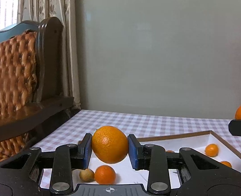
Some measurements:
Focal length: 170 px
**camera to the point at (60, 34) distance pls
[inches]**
23.9in.

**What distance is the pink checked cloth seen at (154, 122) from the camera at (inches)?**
21.8in.

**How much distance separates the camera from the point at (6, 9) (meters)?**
1.032m.

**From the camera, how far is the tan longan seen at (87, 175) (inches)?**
10.6in.

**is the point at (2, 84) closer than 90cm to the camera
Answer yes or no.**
Yes.

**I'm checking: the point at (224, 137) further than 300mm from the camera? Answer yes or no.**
Yes.

